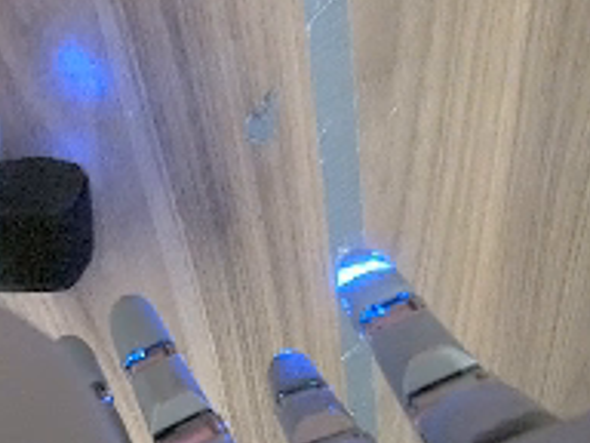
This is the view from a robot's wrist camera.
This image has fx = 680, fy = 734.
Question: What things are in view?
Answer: Robot fingers, a black object, a wood-grain surface, a grey-blue strip

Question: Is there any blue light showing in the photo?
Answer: Yes, there is blue light showing.

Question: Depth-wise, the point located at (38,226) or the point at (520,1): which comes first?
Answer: the point located at (38,226)

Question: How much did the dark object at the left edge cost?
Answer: Can't tell from the photo.

